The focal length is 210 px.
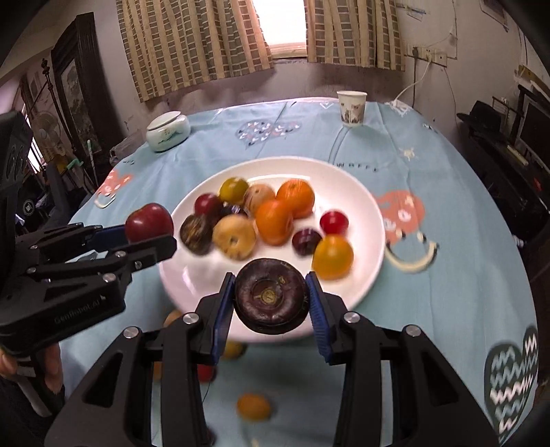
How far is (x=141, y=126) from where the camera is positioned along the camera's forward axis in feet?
4.070

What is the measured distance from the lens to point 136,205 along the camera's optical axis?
1.159ft

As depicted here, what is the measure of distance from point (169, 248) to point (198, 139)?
0.466 metres

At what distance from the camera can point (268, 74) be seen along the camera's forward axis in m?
0.918

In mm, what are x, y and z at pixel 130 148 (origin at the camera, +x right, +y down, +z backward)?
(-767, -415, -896)

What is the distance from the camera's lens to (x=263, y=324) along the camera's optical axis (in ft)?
0.299

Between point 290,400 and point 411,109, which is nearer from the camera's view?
point 290,400

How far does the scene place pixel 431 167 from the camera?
0.916 feet

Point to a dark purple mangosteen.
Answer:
[270, 295]

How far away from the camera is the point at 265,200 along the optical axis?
24.7 centimetres

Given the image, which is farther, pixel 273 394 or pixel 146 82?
pixel 146 82

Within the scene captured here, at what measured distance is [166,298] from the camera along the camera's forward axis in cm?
21.3

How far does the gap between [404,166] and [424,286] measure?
21.6cm

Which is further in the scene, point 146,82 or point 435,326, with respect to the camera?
point 146,82

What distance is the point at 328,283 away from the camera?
0.195 meters

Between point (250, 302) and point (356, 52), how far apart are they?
1.005 meters

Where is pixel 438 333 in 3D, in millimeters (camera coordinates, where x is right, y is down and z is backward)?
(158, 103, -135)

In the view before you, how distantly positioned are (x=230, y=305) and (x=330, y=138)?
1.321ft
